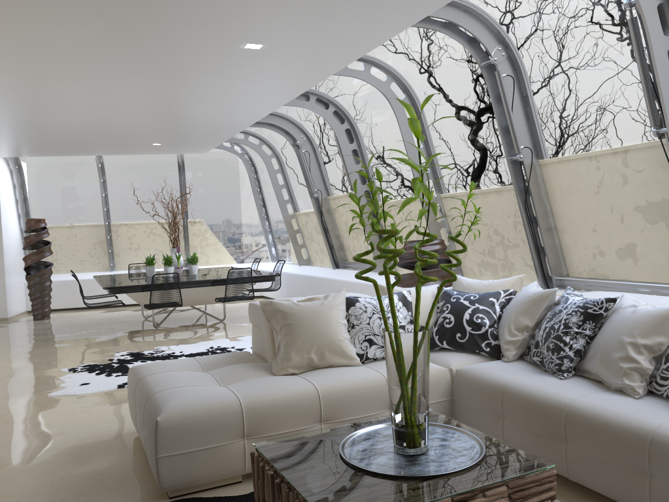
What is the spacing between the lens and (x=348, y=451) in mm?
2488

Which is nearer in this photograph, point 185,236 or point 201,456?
point 201,456

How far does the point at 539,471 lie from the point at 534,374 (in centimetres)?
120

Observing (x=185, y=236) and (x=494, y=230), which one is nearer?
(x=494, y=230)

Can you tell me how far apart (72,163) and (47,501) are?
9.58 metres

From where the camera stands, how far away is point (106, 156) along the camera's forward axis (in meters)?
11.4

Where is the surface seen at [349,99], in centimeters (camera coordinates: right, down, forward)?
(20, -198, 758)

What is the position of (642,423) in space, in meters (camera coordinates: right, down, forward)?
(1.36, 0.76, 2.56)

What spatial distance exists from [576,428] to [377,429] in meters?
0.98

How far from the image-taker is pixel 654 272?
15.1 feet

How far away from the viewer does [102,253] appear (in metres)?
12.1

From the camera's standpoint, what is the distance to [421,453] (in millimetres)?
2430

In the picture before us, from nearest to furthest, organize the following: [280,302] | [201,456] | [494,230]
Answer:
[201,456], [280,302], [494,230]

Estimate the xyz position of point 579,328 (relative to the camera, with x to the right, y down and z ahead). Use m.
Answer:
(1.40, 0.44, 3.31)

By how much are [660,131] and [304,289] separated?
6926 mm

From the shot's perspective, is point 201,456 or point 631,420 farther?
point 201,456

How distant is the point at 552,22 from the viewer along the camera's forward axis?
15.2 ft

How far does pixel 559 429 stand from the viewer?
2.92 m

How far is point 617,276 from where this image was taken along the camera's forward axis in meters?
4.94

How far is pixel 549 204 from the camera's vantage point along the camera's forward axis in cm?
535

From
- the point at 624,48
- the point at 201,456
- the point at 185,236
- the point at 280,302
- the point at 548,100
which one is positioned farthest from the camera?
the point at 185,236

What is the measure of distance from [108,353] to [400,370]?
561cm

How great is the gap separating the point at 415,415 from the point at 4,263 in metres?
10.3
